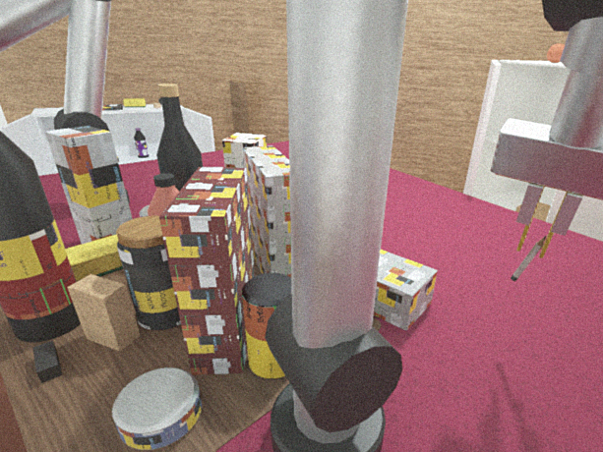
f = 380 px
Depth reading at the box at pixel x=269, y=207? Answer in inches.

22.1 inches

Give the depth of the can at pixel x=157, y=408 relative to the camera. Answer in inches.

15.7 inches

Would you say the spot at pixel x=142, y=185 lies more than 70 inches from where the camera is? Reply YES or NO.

NO

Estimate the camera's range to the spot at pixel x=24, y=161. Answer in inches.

19.1 inches

